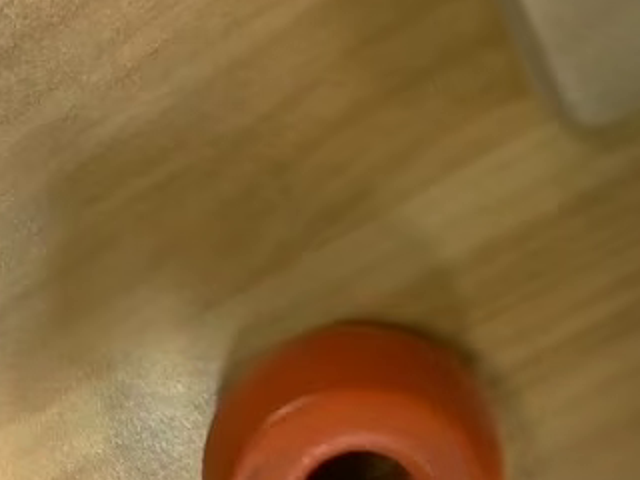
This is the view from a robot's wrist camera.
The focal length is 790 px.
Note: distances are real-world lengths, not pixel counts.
From the spot at pixel (x=257, y=151) to the spot at pixel (x=493, y=209) it is 3.7cm.
Along the camera's viewing axis, the spot at pixel (x=113, y=363) is 12.3cm out.
The depth at the spot at pixel (x=291, y=217) is 11.8cm.
Going straight from the spot at pixel (x=409, y=429) to the spot at pixel (x=113, y=363) covers 4.7cm.
The photo places the spot at pixel (x=397, y=393) at a depth of 10.6cm.
The spot at pixel (x=409, y=429) lies at roughly 10.7cm from the camera.
